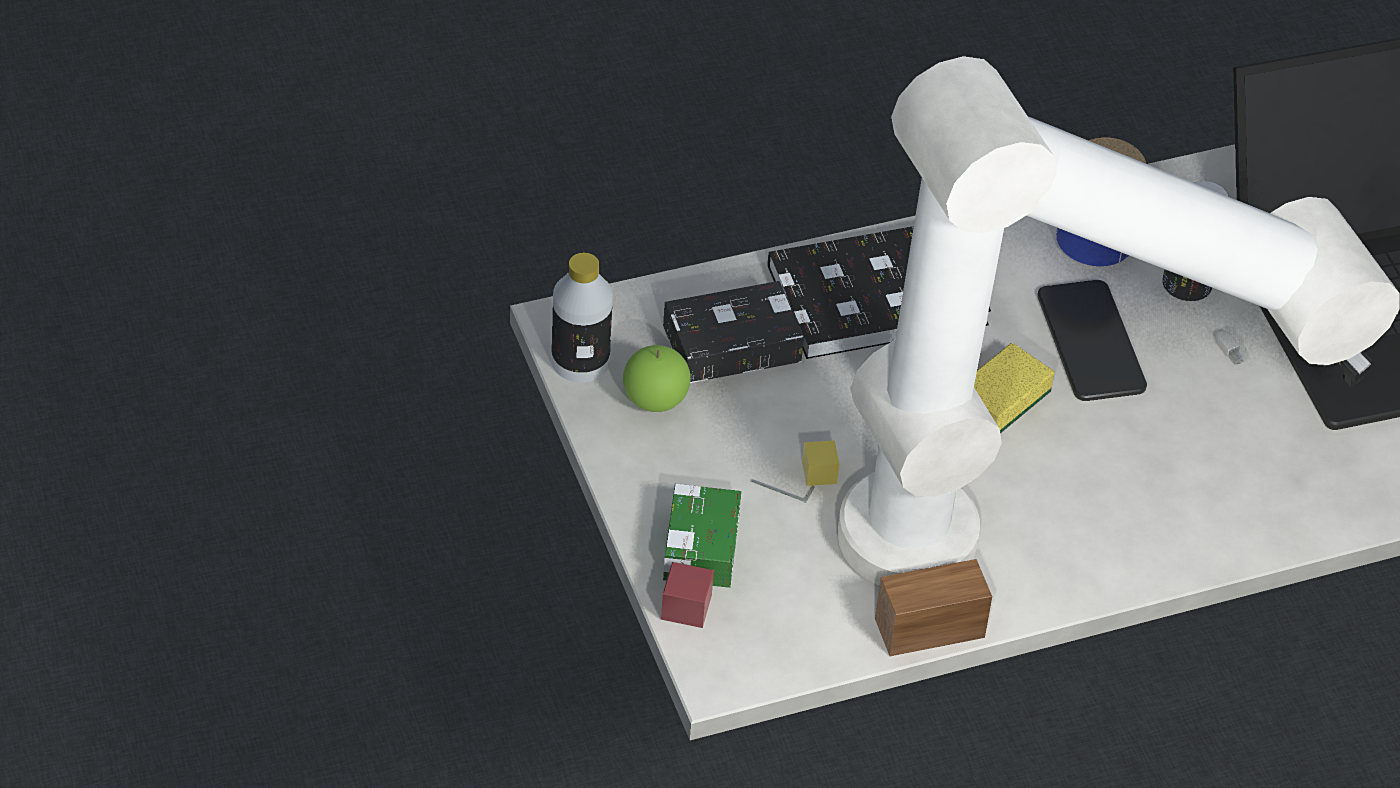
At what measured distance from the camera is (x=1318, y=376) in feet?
11.715

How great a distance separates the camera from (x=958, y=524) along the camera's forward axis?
133.23 inches

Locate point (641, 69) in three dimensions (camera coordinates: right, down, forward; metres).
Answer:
(-0.086, -0.479, 5.113)

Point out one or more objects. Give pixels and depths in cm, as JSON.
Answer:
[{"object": "box", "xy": [734, 331], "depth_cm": 353.6}, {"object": "sponge", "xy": [1012, 384], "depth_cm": 351.6}]

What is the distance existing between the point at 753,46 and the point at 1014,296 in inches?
62.71

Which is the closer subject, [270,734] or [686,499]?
[686,499]

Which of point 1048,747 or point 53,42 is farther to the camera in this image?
point 53,42

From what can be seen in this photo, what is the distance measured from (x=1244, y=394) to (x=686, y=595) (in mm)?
660

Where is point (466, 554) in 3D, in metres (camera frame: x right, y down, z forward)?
(-0.302, 0.208, 4.485)

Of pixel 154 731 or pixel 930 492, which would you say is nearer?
pixel 930 492

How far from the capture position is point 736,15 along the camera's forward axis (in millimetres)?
5203

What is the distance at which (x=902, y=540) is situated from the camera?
10.998ft

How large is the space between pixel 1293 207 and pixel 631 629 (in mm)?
1484

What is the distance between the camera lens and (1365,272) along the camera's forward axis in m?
3.108

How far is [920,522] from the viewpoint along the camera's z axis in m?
3.331

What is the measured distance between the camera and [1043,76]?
514.7 cm

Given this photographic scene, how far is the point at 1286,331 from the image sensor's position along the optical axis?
3146 millimetres

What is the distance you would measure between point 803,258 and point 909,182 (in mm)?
1375
